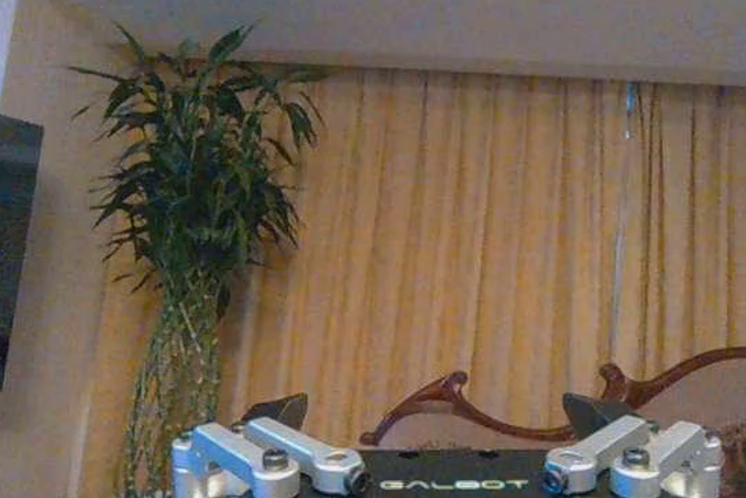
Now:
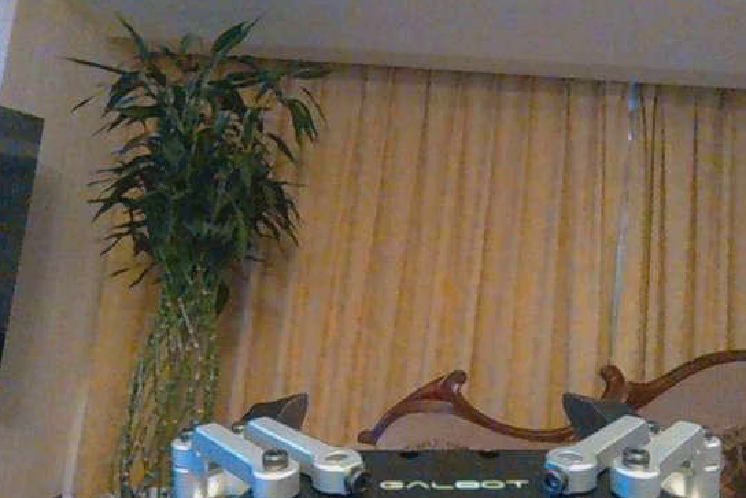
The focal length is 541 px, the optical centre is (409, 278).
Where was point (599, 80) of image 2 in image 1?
[597, 79]
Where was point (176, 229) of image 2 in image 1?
[176, 235]
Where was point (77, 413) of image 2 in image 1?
[81, 418]
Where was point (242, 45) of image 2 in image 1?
[240, 50]
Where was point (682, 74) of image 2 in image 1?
[679, 73]
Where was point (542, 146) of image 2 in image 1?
[540, 146]
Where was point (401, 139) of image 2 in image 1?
[399, 141]
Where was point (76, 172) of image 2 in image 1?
[76, 178]
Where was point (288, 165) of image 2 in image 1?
[287, 168]
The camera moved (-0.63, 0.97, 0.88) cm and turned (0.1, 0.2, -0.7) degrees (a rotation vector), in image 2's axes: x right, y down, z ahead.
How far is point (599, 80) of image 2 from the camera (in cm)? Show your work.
Match in image 1: (597, 79)
Lens distortion: small
With the camera's turn undone = (597, 79) rotated by (-0.1, -0.2, 0.7) degrees = (597, 83)
Shift in y = 83 - 80 = 3 px, too small to triangulate
Depth ~ 262.0 cm
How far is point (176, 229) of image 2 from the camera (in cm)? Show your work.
Match in image 1: (176, 235)
Lens distortion: small
With the camera's turn undone = (176, 235) rotated by (-0.1, -0.2, 0.7) degrees = (174, 233)
Shift in y = 233 - 229 = 4 px, too small to triangulate
Depth ~ 189.5 cm
